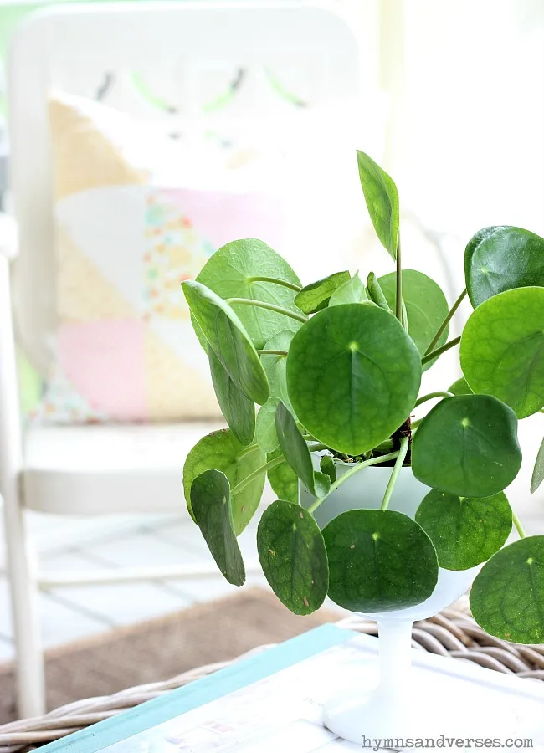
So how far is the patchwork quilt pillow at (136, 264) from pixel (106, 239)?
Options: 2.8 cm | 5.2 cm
5.2 cm

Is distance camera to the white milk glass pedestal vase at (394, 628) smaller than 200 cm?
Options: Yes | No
Yes

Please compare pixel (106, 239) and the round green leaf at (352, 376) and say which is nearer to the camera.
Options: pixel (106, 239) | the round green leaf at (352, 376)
the round green leaf at (352, 376)

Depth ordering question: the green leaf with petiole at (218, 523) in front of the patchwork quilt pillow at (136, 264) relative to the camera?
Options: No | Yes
Yes

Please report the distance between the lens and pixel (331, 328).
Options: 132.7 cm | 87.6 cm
87.6 cm

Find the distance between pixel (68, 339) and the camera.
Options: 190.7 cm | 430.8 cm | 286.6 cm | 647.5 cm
190.7 cm

